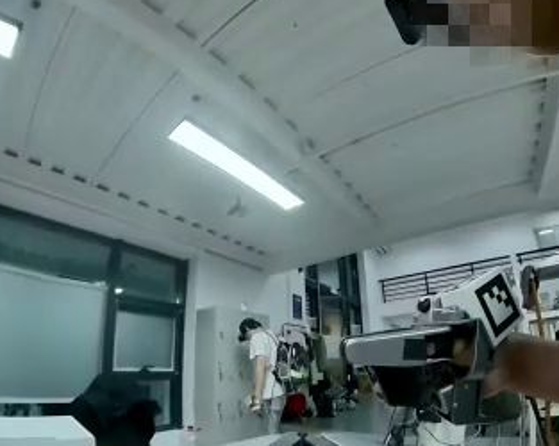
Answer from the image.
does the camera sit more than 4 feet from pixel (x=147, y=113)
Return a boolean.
True
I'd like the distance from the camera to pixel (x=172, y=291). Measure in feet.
11.5
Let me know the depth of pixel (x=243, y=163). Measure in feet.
6.6
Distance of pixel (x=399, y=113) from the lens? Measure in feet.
6.6
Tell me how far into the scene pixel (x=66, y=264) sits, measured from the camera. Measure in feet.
8.6
